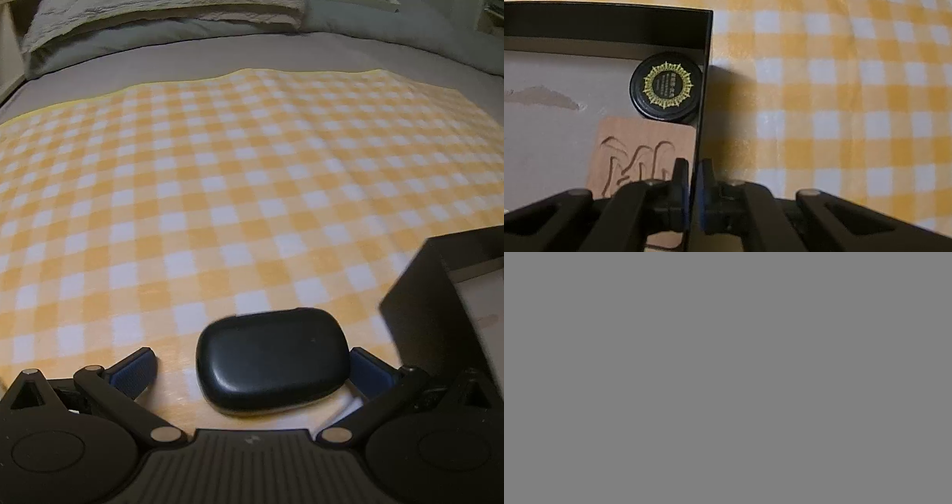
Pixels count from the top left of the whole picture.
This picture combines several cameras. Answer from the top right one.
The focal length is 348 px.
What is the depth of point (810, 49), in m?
0.249
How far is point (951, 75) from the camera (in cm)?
23.2
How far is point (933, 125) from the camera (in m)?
0.220
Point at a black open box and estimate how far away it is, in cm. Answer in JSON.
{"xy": [577, 23], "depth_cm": 22.1}
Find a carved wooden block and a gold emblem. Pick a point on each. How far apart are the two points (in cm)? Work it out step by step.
Carved wooden block: pixel (641, 154), depth ≈ 21.0 cm
Gold emblem: pixel (667, 86), depth ≈ 22.7 cm
Difference across the image ≈ 4.5 cm
Depth difference = 22.7 − 21.0 = 1.7 cm
Straight-line distance = √(difference across the image² + depth difference²) = √(4.5² + 1.7²) = 4.8 cm
